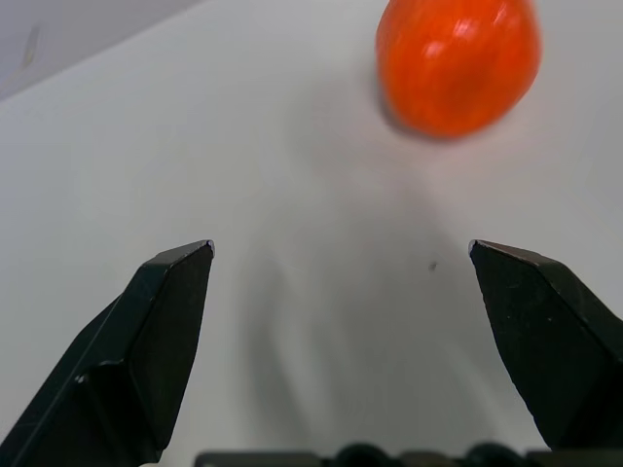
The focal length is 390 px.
**Which is at a greater distance from the camera, the spot at (135, 304) or the spot at (461, 36)?**
The spot at (461, 36).

**Is the spot at (315, 393) more than 40 centimetres from where the picture was taken?**
No.

**The spot at (448, 155) and the spot at (496, 332): which of them is farther from the lens?**
The spot at (448, 155).

**Camera distance of the spot at (168, 309) (cm)?**
7.4 centimetres.

